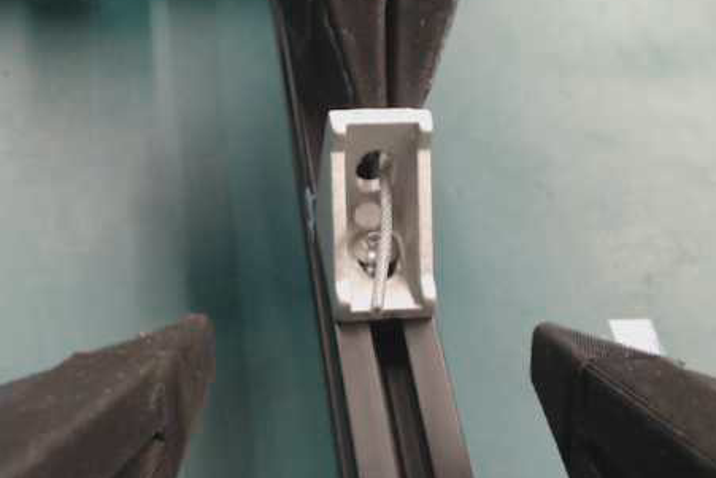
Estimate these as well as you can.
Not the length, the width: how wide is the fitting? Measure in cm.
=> Around 2.2 cm
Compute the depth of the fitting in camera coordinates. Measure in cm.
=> Around 19.0 cm
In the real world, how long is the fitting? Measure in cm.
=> Around 3.8 cm
